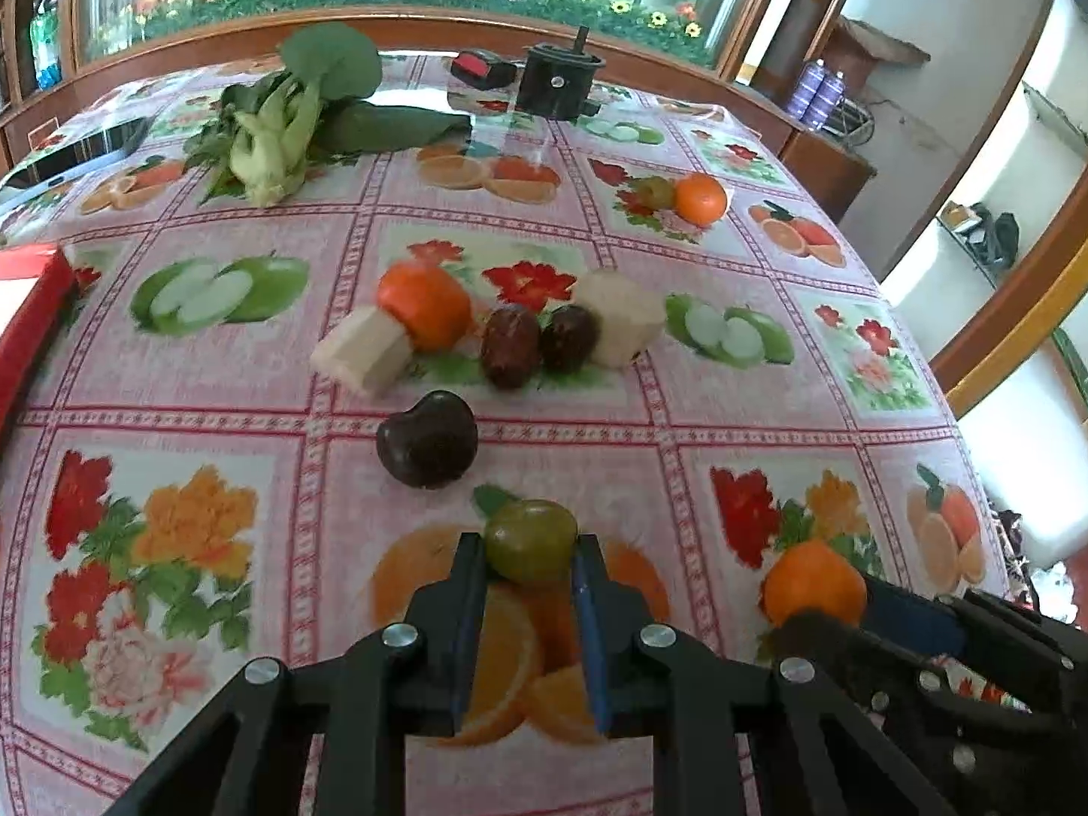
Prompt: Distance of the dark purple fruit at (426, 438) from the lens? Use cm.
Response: 12.3 cm

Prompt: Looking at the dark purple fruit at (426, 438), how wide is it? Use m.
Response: 0.029 m

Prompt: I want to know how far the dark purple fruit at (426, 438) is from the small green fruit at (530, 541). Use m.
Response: 0.039 m

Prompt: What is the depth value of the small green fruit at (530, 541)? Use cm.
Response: 11.5 cm

